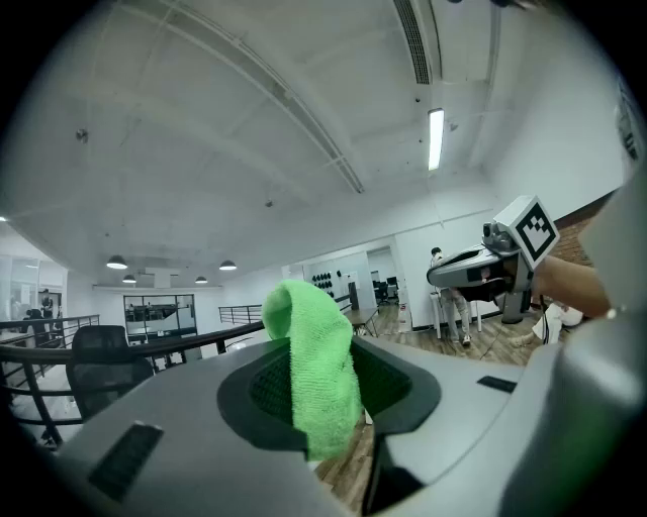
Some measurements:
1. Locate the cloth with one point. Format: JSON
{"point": [312, 365]}
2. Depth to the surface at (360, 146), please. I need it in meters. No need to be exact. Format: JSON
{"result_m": 2.4}
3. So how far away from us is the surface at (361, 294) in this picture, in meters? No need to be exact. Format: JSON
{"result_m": 5.2}
